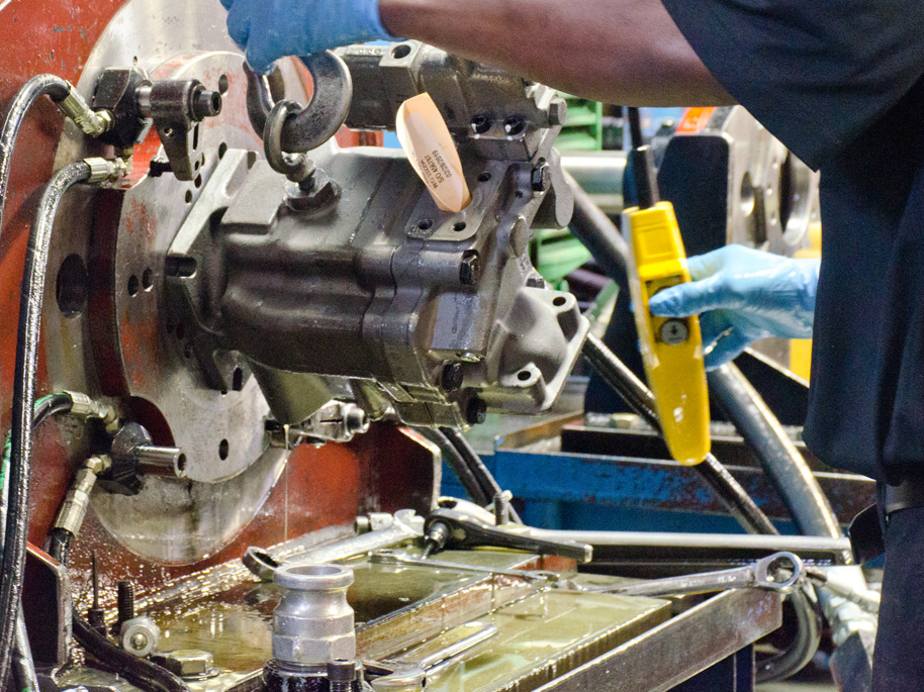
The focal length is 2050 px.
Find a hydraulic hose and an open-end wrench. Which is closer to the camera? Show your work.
Hydraulic hose: pixel (792, 495), depth ≈ 257.3 cm
Open-end wrench: pixel (713, 581), depth ≈ 208.7 cm
Comparison: 208.7 < 257.3
Closer to the camera: open-end wrench
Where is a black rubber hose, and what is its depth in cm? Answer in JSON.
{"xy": [651, 416], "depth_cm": 257.6}
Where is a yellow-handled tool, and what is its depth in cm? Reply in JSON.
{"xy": [665, 334], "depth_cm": 239.6}
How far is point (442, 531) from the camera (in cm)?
226.6
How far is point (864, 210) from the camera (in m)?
1.793
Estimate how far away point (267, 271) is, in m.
1.992
